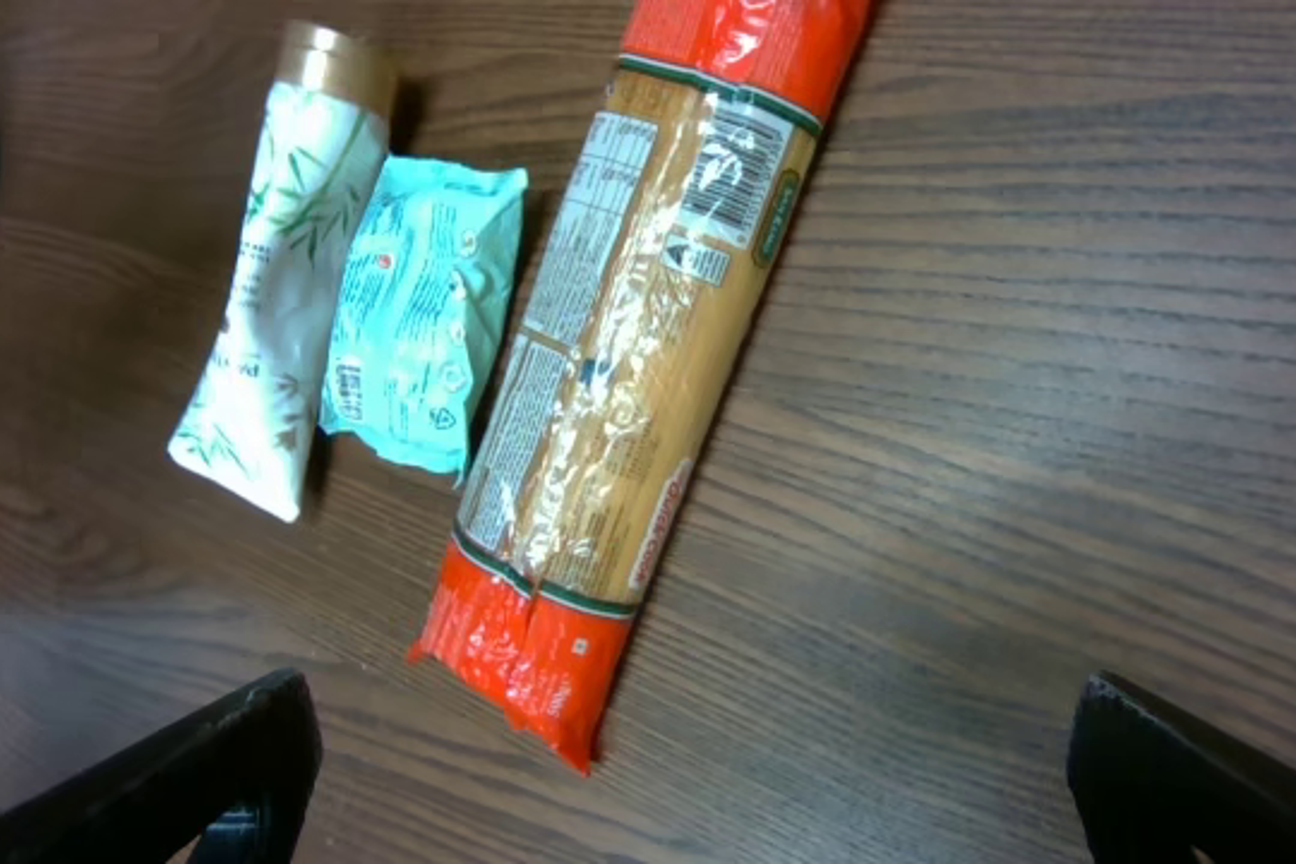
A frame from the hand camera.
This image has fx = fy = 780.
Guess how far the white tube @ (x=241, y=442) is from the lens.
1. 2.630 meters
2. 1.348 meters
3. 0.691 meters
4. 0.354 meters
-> 4
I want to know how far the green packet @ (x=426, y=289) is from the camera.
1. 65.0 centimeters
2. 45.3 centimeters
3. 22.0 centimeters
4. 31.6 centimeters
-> 4
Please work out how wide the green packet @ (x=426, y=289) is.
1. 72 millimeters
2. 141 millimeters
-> 1
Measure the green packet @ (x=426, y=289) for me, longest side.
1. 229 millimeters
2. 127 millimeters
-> 2
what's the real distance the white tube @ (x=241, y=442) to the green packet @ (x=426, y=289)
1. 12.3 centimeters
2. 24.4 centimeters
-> 1
